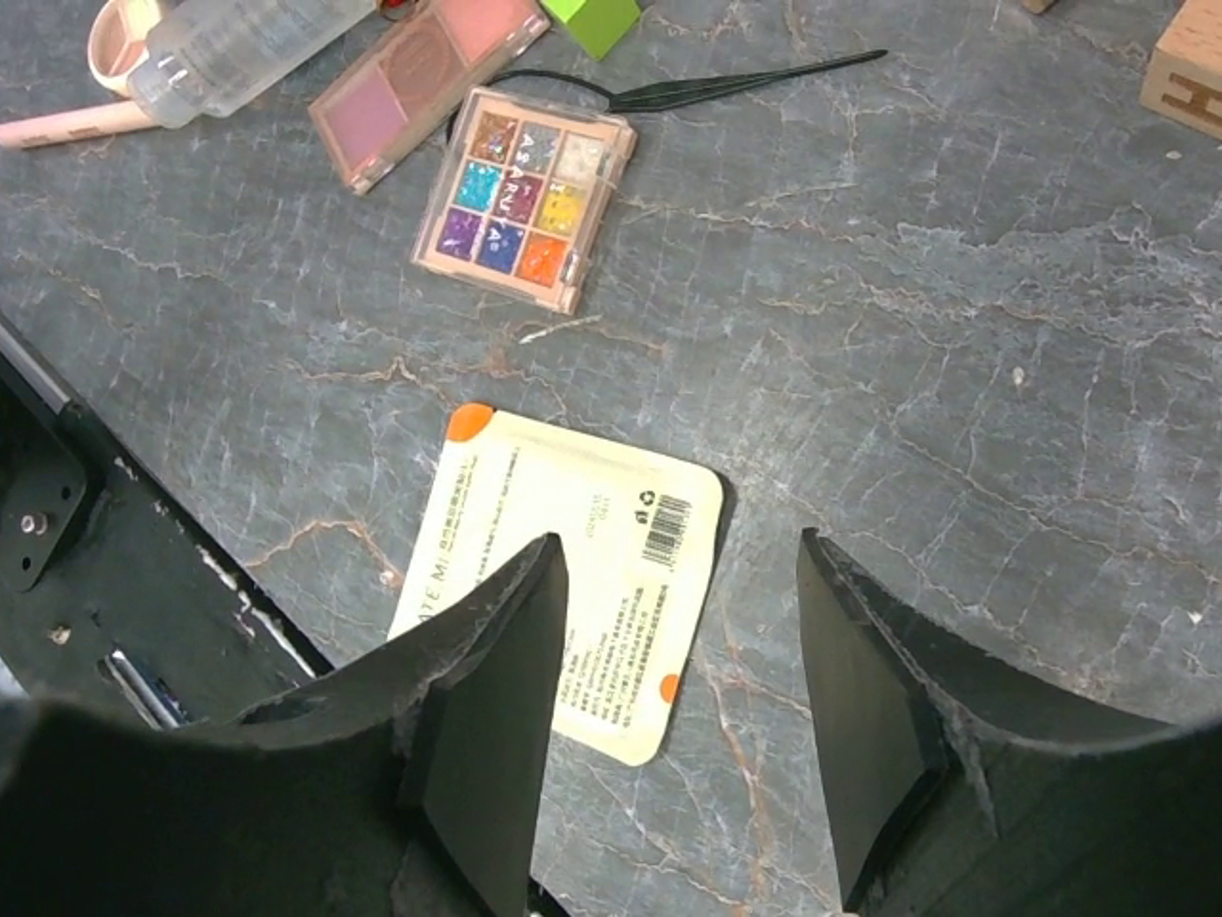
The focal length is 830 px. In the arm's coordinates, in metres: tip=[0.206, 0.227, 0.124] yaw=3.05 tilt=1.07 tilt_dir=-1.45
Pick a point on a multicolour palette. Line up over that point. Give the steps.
Multicolour palette: pixel (539, 153)
Going straight down, the gripper lands at: (819, 565)
Offset right in the image ≈ -0.096 m
Offset up in the image ≈ 0.148 m
Image right, in the arm's axes = (cos(yaw), sin(yaw)) = (cos(3.05), sin(3.05)) = (-0.996, 0.091)
Image up, in the arm's axes = (-sin(yaw), cos(yaw)) = (-0.091, -0.996)
Move = offset right · image right + offset up · image up = -0.096 · (-0.996, 0.091) + 0.148 · (-0.091, -0.996) = (0.082, -0.156) m
Goal = tip + move = (0.206, 0.227) + (0.082, -0.156) = (0.288, 0.071) m
Length of the move = √(0.082² + (-0.156)²) = 0.176 m
Lined up already (within 0.02 m)? 0.176 ≥ 0.02, so no
